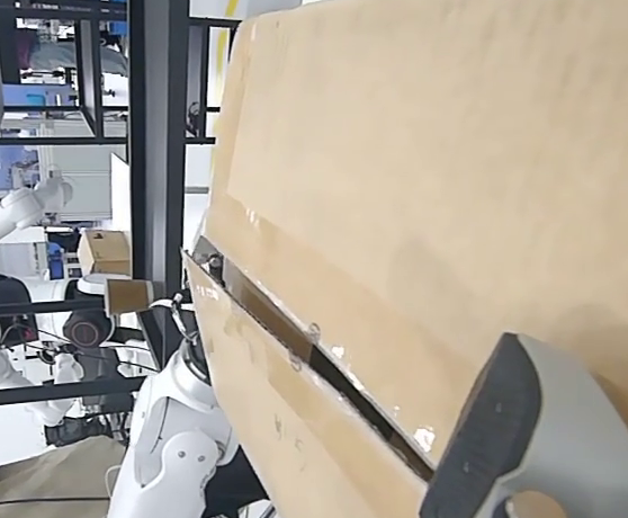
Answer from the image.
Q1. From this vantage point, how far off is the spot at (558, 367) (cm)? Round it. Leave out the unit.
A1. 9

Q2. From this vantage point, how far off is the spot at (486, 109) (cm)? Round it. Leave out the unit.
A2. 14

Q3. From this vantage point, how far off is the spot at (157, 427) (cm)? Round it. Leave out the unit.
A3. 46

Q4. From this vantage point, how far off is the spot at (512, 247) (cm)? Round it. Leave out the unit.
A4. 13

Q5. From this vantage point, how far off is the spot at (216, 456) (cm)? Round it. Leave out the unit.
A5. 49

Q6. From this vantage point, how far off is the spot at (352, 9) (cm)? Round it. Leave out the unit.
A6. 20

